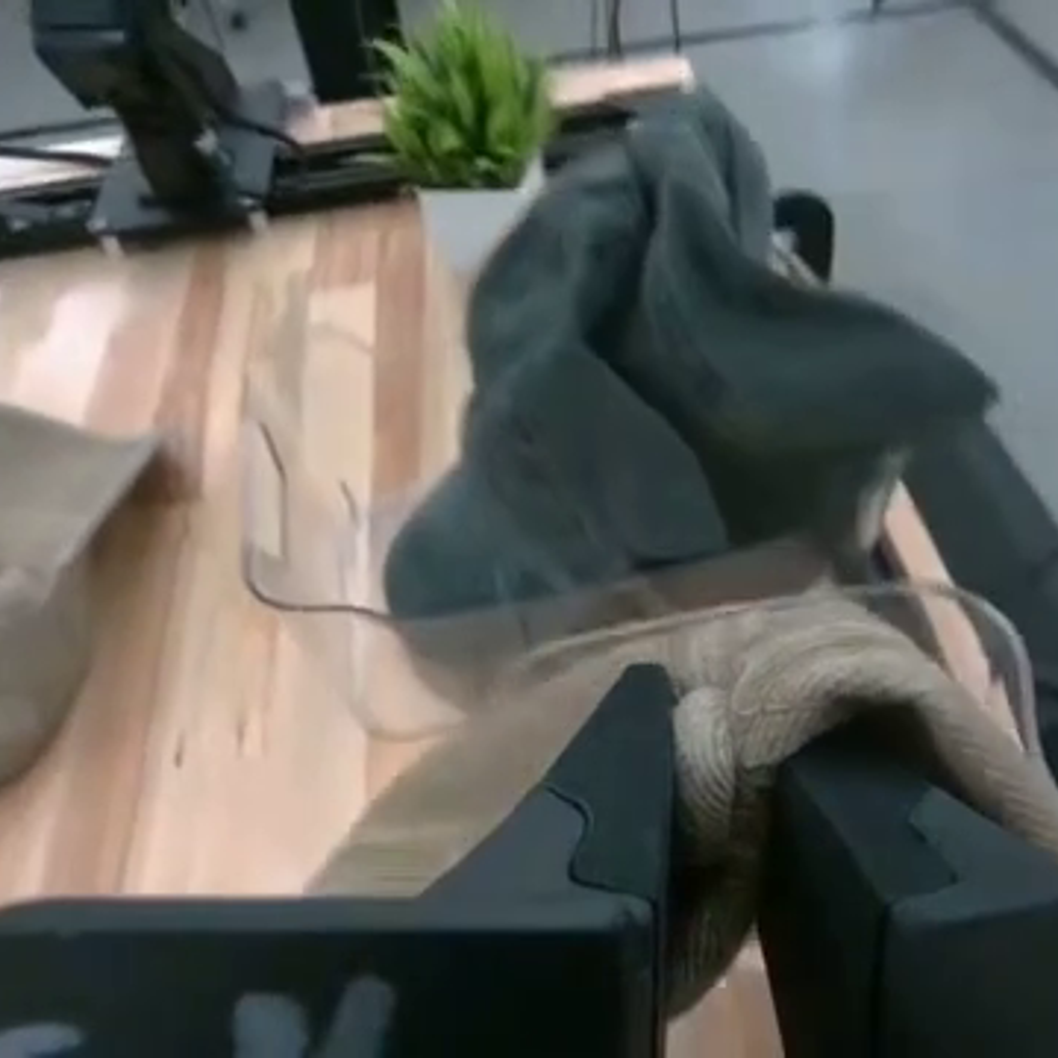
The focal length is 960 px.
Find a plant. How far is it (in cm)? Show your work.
Pixel: (468, 89)
Opposite edges: (386, 108), (546, 86)
Span in the image = sqrt((546 - 386)^2 + (108 - 86)^2) = 162 px
Physical span: about 9.5 cm
Distance from the camera = focal length * physical span / span in the image = 960 * 9.5 / 162 = 56.3 cm
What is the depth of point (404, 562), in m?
0.424
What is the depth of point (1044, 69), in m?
2.602
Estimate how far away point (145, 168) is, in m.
0.675
